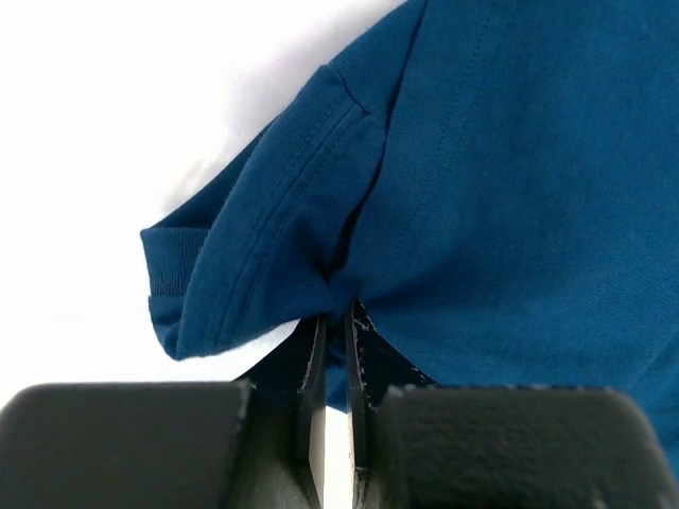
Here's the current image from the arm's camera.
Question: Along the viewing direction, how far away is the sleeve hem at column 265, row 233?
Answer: 12.7 centimetres

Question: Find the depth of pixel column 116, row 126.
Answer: 14.3 centimetres

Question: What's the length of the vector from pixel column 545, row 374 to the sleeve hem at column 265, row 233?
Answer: 12.5 centimetres

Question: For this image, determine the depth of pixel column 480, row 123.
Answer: 13.7 centimetres

